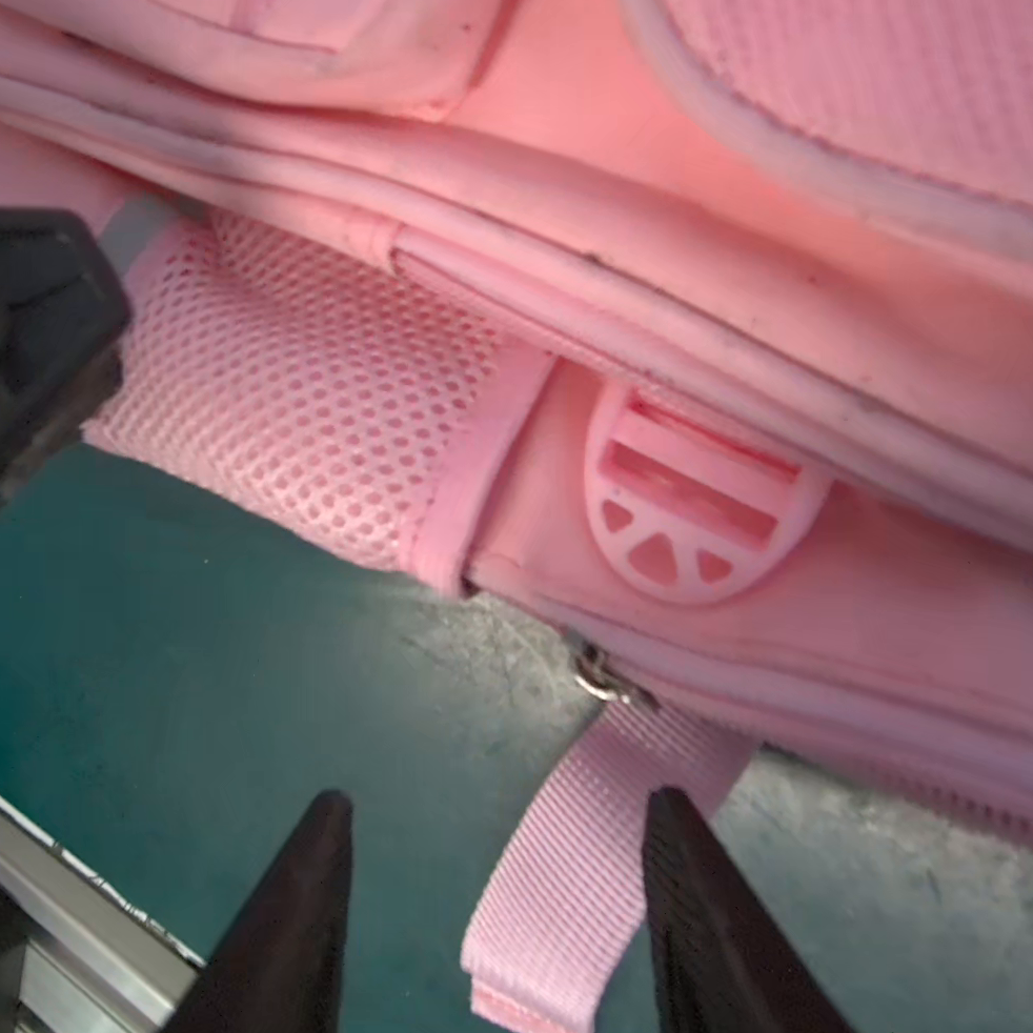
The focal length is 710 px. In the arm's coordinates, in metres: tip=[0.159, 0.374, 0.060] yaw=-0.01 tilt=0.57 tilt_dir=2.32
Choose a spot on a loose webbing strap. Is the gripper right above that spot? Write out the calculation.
Loose webbing strap: at (579, 893)
Where the gripper would land: (586, 755)
Offset right in the image ≈ 0.001 m
Offset up in the image ≈ -0.019 m
Image right, in the arm's axes = (cos(yaw), sin(yaw)) = (cos(-0.01), sin(-0.01)) = (1.000, -0.010)
Image up, in the arm's axes = (-sin(yaw), cos(yaw)) = (0.010, 1.000)
Move = offset right × image right + offset up × image up = 0.001 × (1.000, -0.010) + (-0.019) × (0.010, 1.000) = (0.001, -0.019) m
New position = tip + move = (0.159, 0.374) + (0.001, -0.019) = (0.160, 0.355) m
Length of the move = √(0.001² + (-0.019)²) = 0.019 m
Lined up (within 0.02 m)? 0.019 < 0.02, so yes
